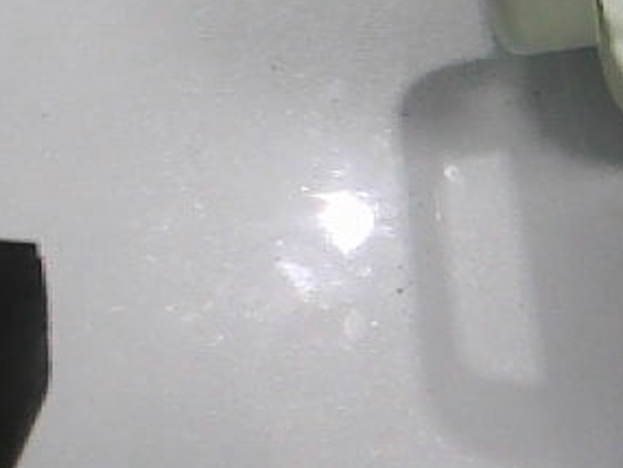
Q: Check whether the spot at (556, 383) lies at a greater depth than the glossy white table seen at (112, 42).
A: No
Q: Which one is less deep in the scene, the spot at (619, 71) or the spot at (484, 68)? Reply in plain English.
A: Of the spot at (619, 71) and the spot at (484, 68), the camera is closer to the spot at (619, 71).
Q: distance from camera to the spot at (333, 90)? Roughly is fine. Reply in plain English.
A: From the viewpoint of this photo, the spot at (333, 90) is 443 mm away.
